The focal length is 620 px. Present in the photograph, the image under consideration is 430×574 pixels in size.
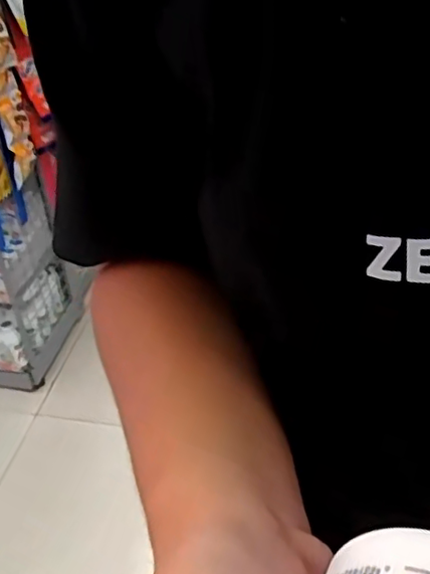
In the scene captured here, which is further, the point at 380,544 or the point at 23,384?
the point at 23,384

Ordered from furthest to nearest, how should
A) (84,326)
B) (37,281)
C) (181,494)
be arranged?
1. (84,326)
2. (37,281)
3. (181,494)

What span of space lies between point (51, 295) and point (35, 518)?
630 mm

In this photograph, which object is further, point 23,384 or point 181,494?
point 23,384

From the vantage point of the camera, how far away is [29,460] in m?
1.66

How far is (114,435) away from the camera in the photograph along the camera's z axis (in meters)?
1.87

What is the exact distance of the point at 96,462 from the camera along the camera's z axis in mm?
1806

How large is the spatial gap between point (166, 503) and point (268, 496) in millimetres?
35

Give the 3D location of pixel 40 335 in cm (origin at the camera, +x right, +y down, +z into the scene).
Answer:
(-49.5, 13.7, 174.8)

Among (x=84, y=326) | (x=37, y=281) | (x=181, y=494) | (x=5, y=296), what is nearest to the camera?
(x=181, y=494)

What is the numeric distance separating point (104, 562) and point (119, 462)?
28.1 centimetres

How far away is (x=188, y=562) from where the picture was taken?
6.54 inches

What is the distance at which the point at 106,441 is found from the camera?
1858 mm

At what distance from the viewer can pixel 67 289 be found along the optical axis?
195.4cm

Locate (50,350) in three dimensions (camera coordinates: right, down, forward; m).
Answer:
(-0.496, 0.191, 1.863)

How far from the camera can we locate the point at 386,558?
0.18m

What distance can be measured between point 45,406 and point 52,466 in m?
0.17

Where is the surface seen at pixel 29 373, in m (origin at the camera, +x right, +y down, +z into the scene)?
(-0.537, 0.250, 1.786)

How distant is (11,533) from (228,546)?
156.5 cm

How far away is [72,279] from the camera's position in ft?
6.50

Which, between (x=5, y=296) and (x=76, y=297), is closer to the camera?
(x=5, y=296)

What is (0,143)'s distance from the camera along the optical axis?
4.856ft

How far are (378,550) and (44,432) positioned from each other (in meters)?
1.66
